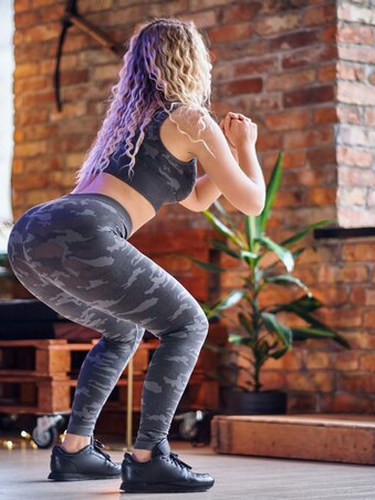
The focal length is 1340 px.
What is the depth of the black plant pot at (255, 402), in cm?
509.4
